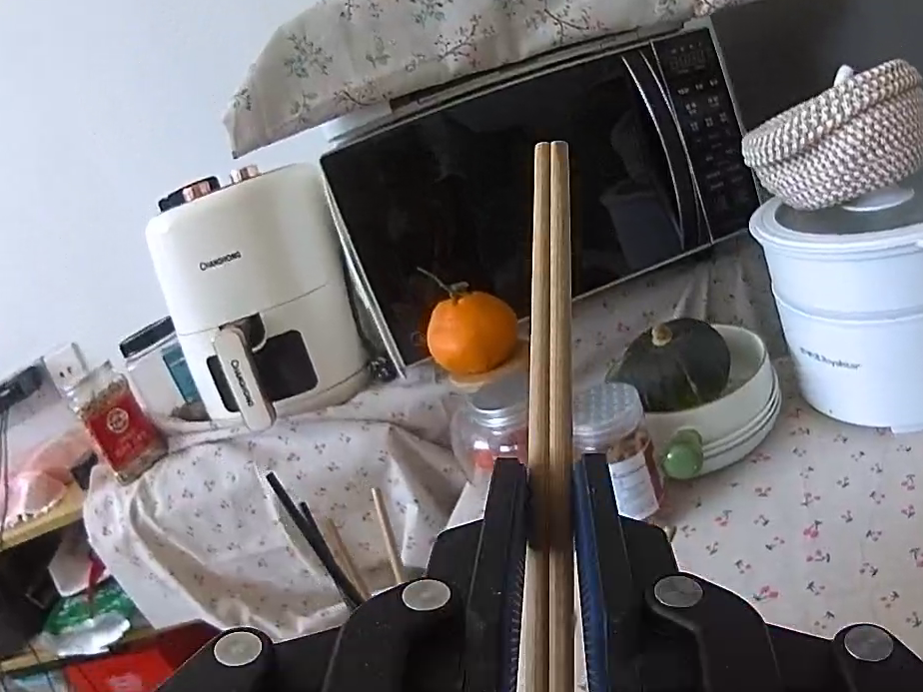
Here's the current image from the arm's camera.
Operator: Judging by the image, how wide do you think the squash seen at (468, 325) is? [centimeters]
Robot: 8.1
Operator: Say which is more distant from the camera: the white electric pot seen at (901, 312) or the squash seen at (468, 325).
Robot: squash
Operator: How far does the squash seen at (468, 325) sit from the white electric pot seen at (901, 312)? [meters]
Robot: 0.351
